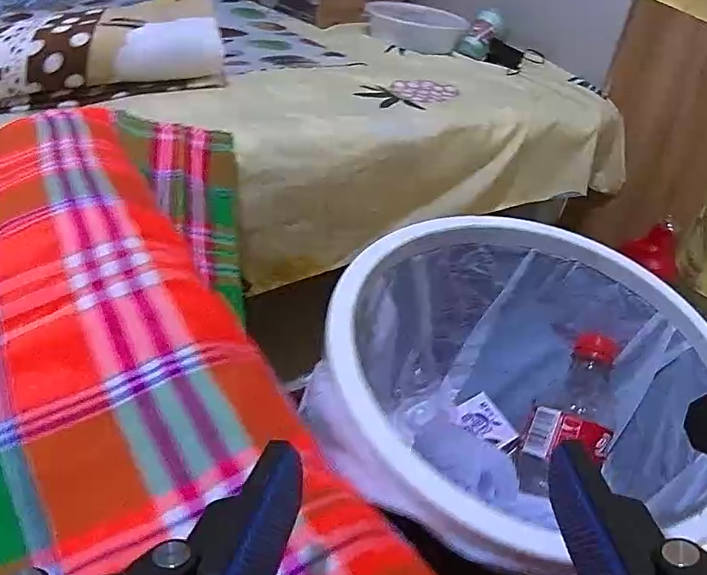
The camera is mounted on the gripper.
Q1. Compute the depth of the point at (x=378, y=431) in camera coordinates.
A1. The camera is 20 centimeters from the point at (x=378, y=431).

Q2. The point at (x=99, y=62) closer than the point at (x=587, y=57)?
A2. Yep.

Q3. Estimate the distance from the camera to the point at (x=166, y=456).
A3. 18 centimeters.

